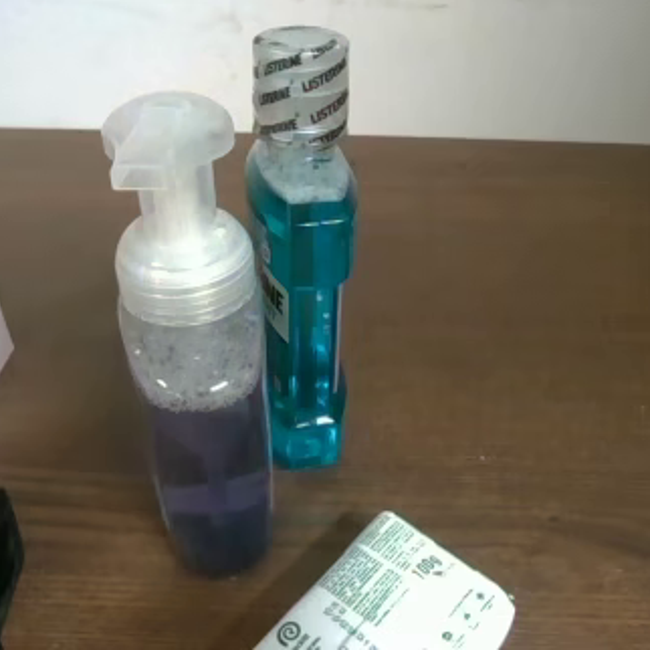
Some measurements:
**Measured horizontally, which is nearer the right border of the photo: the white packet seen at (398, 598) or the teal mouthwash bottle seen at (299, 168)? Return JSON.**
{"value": "the white packet"}

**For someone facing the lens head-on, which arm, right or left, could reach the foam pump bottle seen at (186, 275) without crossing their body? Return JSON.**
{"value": "right"}

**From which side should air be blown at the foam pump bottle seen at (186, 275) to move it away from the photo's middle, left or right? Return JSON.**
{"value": "right"}

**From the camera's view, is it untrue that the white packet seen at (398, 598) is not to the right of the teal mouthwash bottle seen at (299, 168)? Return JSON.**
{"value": "yes"}

